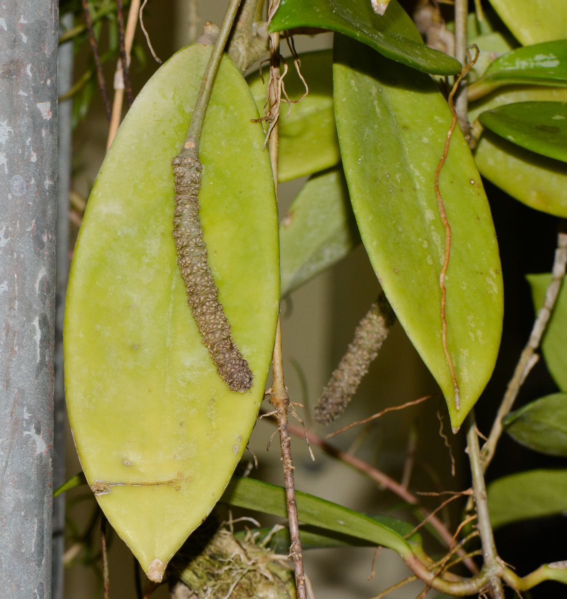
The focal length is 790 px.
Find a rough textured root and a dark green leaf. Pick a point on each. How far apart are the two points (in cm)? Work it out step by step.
Rough textured root: pixel (204, 278), depth ≈ 19.2 cm
Dark green leaf: pixel (411, 218), depth ≈ 20.3 cm
Gap in the image plane ≈ 5.5 cm
Depth gap = 20.3 − 19.2 = 1.1 cm
Distance = √(gap in the image plane² + depth gap²) = √(5.5² + 1.1²) = 5.6 cm
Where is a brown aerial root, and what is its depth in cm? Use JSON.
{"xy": [447, 225], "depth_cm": 20.5}
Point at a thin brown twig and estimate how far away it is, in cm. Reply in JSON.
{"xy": [280, 386], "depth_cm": 20.0}
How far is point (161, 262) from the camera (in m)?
0.195
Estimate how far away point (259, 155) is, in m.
0.201
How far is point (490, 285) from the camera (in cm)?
20.4
